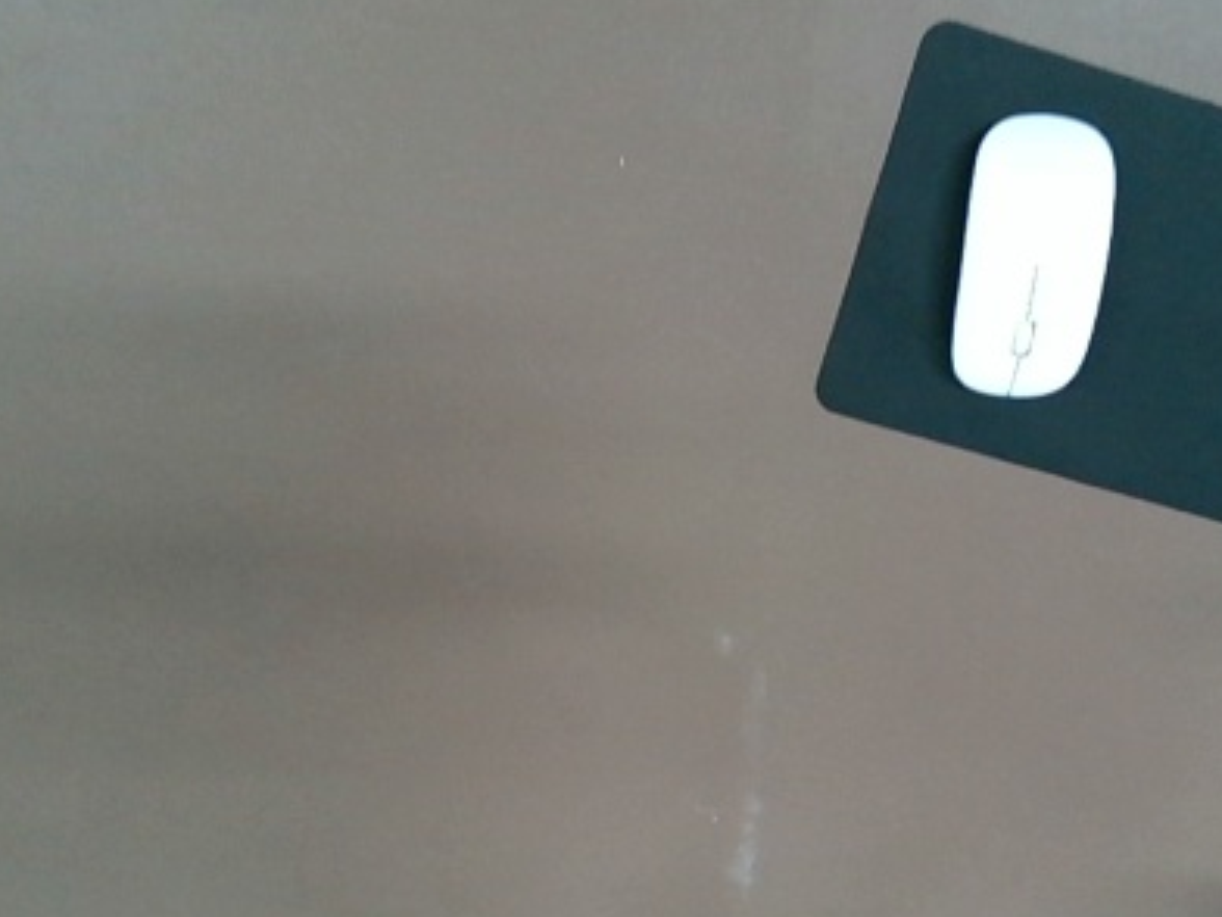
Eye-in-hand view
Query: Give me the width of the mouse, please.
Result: About 0.058m.
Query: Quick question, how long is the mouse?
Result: About 0.112m.
